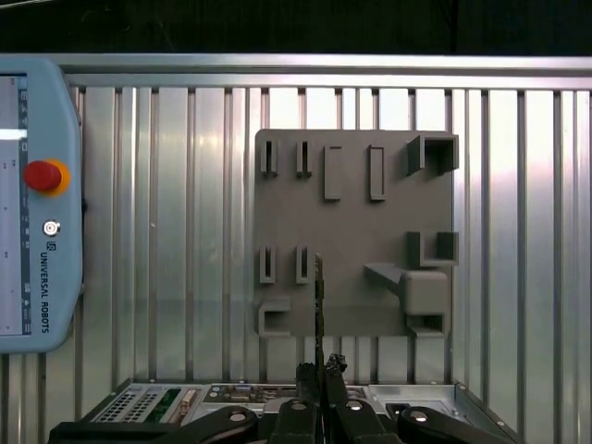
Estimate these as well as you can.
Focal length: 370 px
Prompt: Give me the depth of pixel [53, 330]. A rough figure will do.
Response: Around 14 in

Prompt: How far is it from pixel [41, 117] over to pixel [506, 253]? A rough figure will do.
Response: Around 20 in

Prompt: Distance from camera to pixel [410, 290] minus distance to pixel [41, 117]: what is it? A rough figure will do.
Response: Around -4 in

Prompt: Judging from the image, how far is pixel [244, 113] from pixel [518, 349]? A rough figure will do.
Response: Around 15 in

